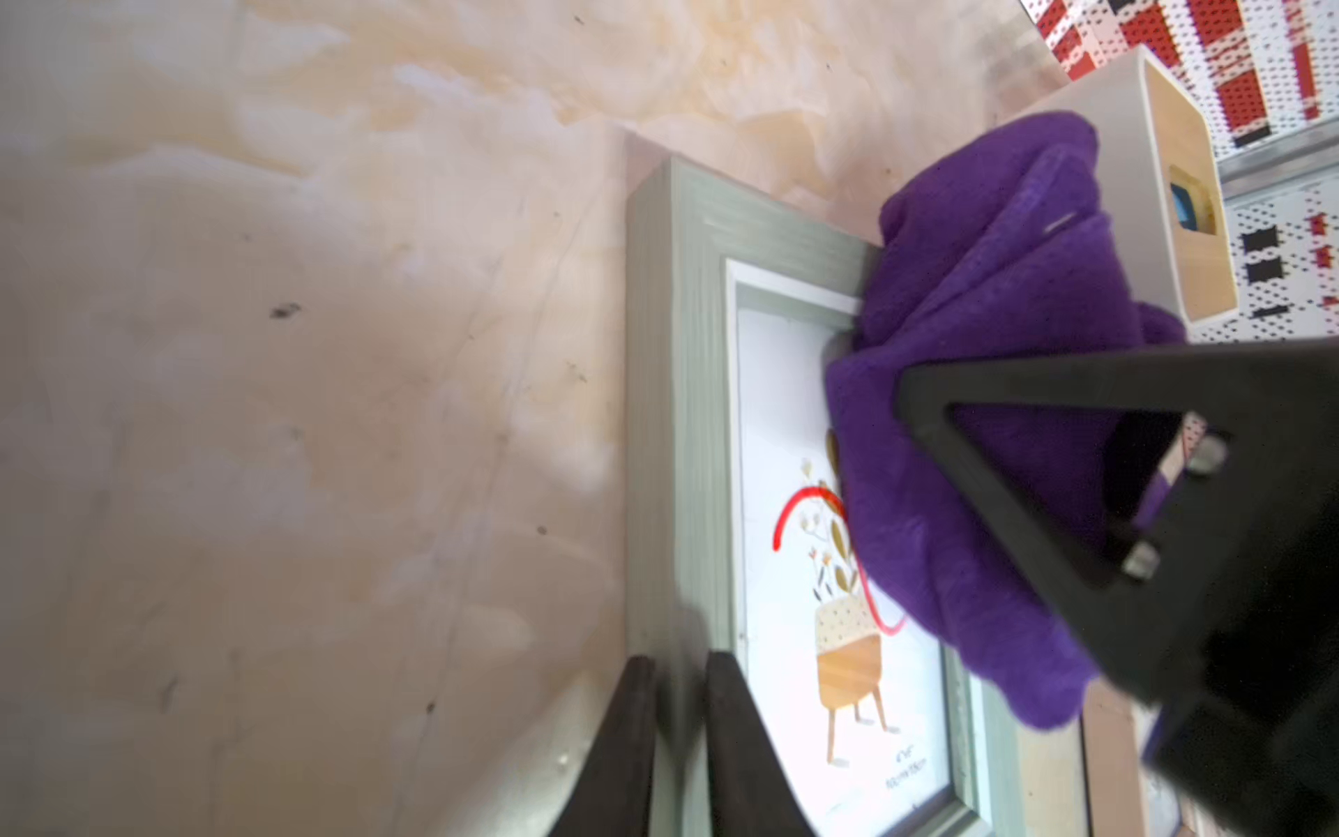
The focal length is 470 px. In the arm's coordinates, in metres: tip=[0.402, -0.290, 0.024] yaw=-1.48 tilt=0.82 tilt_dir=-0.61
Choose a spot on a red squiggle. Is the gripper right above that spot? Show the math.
Red squiggle: at (811, 492)
Spot straight below the gripper: (672, 677)
Gap right in the image ≈ 0.056 m
Gap up in the image ≈ 0.033 m
Image right, in the arm's axes = (cos(yaw), sin(yaw)) = (cos(-1.48), sin(-1.48)) = (0.091, -0.996)
Image up, in the arm's axes = (-sin(yaw), cos(yaw)) = (0.996, 0.091)
Move = gap right * image right + gap up * image up = 0.056 * (0.091, -0.996) + 0.033 * (0.996, 0.091) = (0.038, -0.053) m
Goal = tip + move = (0.402, -0.290) + (0.038, -0.053) = (0.440, -0.343) m
Length of the move = sqrt(0.038^2 + (-0.053)^2) = 0.065 m
Lined up (within 0.02 m)? 0.065 >= 0.02, so no
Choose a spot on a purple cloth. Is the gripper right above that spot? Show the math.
Purple cloth: at (997, 277)
Spot straight below the gripper: (672, 677)
Gap right in the image ≈ 0.074 m
Gap up in the image ≈ 0.084 m
Image right, in the arm's axes = (cos(yaw), sin(yaw)) = (cos(-1.48), sin(-1.48)) = (0.091, -0.996)
Image up, in the arm's axes = (-sin(yaw), cos(yaw)) = (0.996, 0.091)
Move = gap right * image right + gap up * image up = 0.074 * (0.091, -0.996) + 0.084 * (0.996, 0.091) = (0.090, -0.066) m
Goal = tip + move = (0.402, -0.290) + (0.090, -0.066) = (0.492, -0.356) m
Length of the move = sqrt(0.090^2 + (-0.066)^2) = 0.112 m
Lined up (within 0.02 m)? 0.112 >= 0.02, so no
